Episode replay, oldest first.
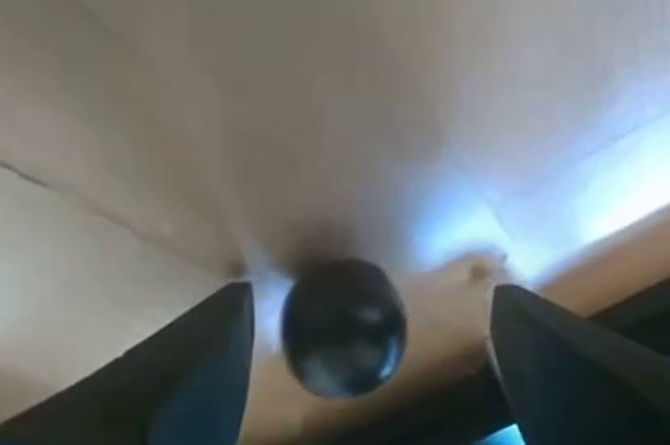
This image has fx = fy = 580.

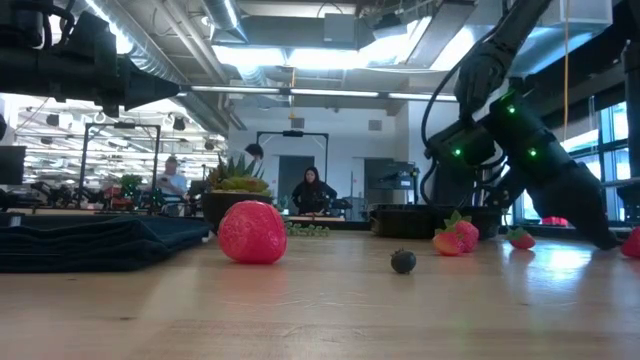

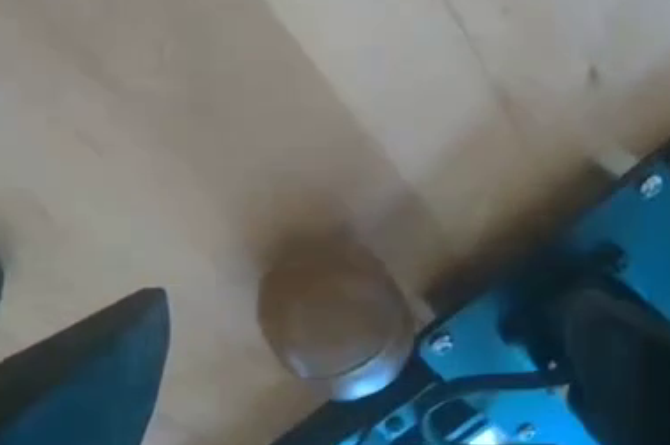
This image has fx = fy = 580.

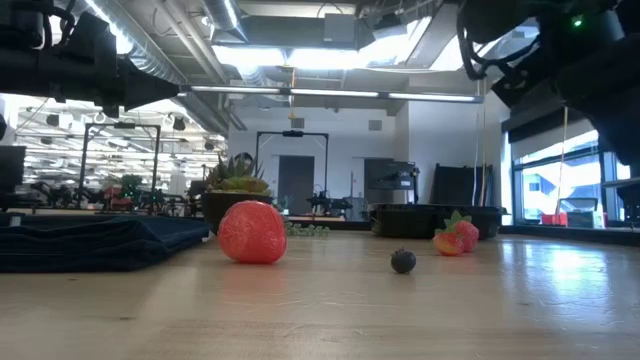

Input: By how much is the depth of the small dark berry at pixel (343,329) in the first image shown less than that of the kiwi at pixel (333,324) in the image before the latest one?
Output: 9.6 cm.
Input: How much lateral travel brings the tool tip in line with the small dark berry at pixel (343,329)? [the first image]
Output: Left 0.8 cm.
